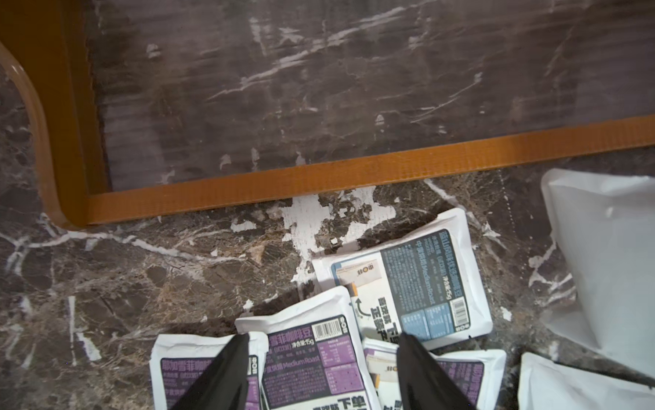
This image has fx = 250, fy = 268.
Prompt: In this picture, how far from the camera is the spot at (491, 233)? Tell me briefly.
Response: It's roughly 0.203 meters from the lens.

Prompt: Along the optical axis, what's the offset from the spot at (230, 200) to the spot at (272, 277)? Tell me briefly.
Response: Around 0.027 meters deeper.

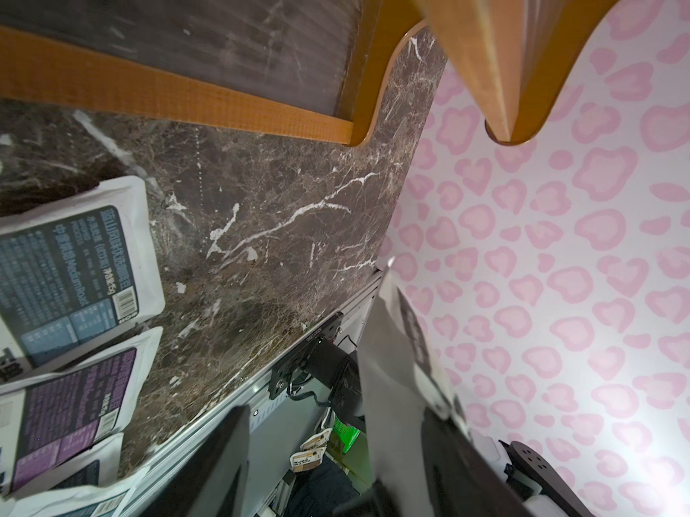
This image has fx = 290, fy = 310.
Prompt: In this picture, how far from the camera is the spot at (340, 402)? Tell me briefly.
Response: It's roughly 0.452 meters from the lens.

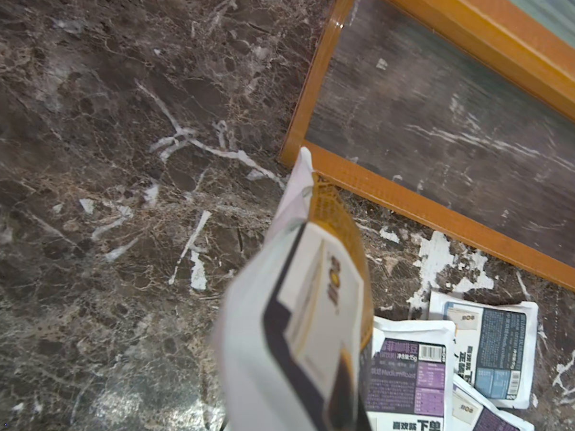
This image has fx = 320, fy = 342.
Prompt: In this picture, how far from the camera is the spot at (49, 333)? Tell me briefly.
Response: It's roughly 0.233 meters from the lens.

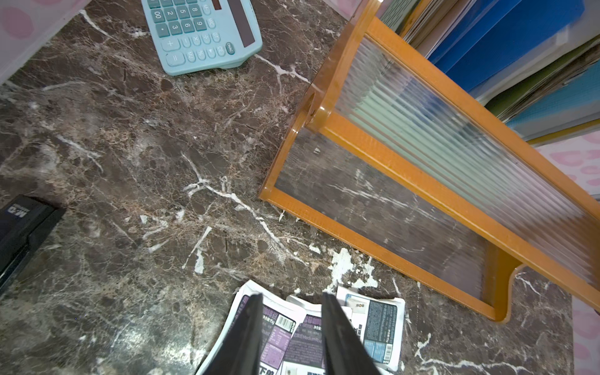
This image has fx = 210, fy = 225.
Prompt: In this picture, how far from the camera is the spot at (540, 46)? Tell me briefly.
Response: It's roughly 0.242 meters from the lens.

